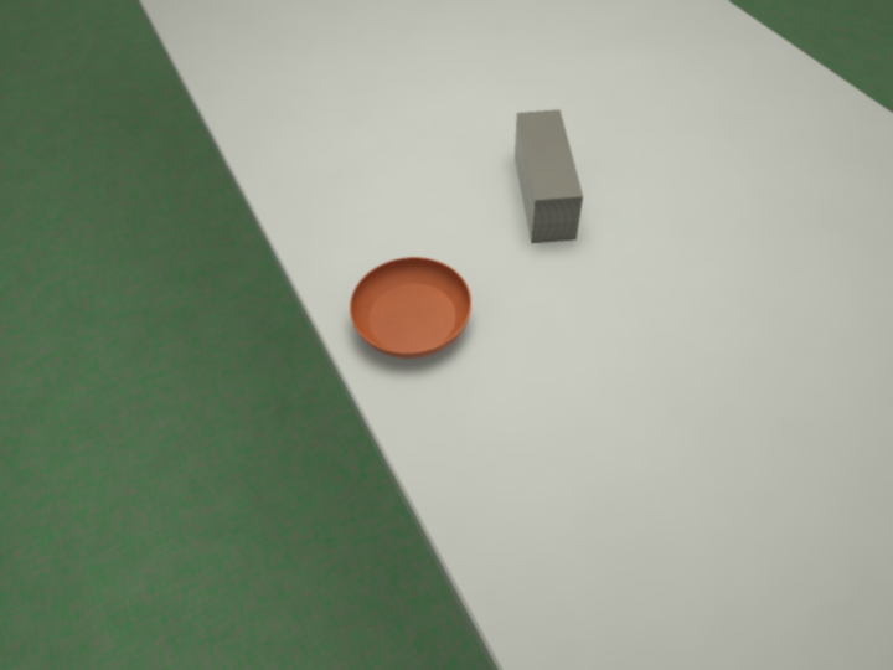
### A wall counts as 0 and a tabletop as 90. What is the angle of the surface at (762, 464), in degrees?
90°

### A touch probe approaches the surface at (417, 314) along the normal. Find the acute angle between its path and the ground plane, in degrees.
90°

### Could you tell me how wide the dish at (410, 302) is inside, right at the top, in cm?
8.8 centimetres

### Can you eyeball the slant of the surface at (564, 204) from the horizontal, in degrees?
88°

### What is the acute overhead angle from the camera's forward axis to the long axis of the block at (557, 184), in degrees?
2°

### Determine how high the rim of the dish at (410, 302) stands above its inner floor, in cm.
1.8 centimetres

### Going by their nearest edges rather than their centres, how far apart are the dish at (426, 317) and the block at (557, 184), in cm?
7.6 centimetres

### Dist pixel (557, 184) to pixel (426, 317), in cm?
14.6 centimetres

